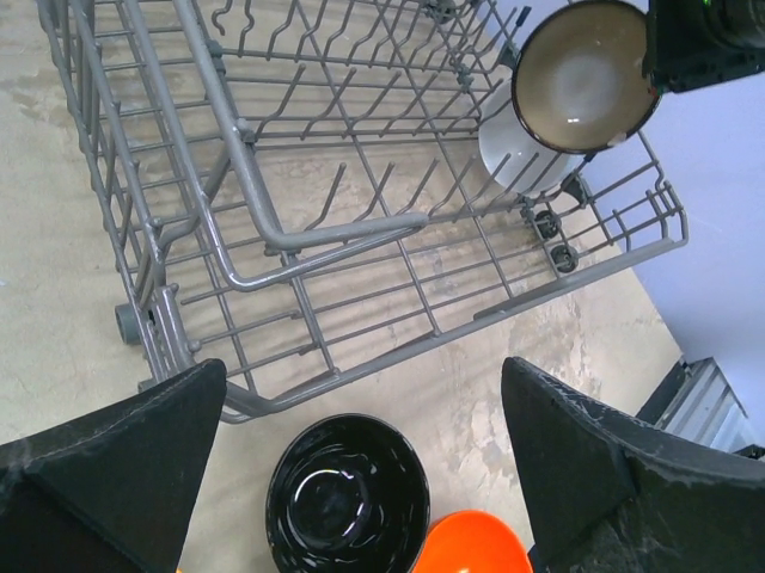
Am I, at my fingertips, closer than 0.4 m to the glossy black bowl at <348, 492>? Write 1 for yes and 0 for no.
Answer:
1
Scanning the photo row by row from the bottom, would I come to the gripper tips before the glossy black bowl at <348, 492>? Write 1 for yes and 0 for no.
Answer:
0
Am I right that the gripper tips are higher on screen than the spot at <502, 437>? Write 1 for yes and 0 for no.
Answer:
1
